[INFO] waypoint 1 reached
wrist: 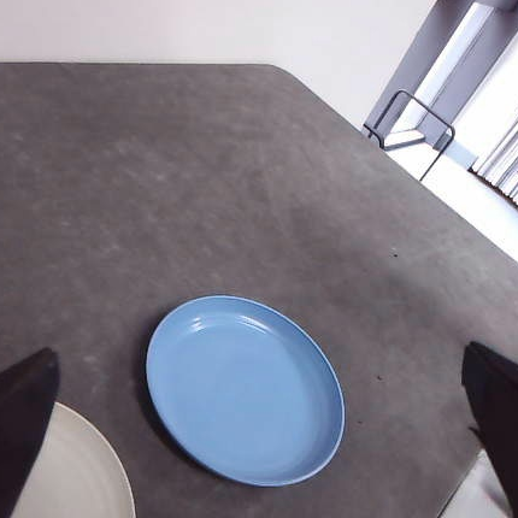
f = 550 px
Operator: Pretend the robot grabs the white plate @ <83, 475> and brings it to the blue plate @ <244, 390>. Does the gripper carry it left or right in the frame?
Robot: right
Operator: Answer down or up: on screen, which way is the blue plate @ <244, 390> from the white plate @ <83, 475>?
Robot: up
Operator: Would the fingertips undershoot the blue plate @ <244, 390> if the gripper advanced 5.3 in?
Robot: yep
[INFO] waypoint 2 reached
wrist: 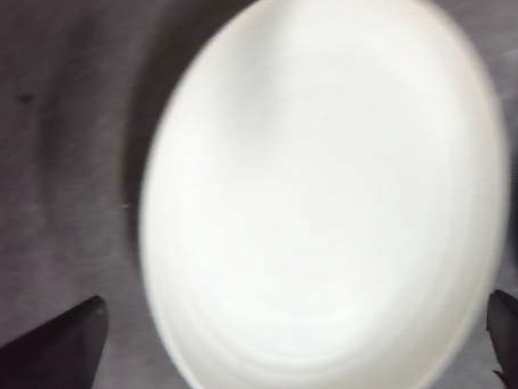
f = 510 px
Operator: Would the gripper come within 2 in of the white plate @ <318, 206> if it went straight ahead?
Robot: yep
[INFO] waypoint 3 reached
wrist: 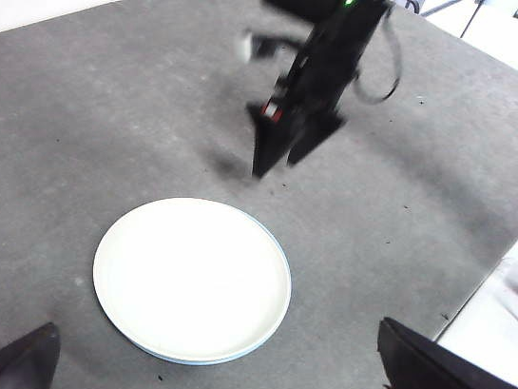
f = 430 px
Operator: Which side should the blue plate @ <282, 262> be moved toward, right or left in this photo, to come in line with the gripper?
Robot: left
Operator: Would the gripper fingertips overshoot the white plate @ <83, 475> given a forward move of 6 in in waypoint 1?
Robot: nope
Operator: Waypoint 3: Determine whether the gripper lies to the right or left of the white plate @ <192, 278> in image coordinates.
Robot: right
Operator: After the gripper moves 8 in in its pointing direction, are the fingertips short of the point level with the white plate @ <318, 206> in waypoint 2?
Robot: nope
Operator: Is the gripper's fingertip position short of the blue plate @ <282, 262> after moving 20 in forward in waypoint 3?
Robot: nope
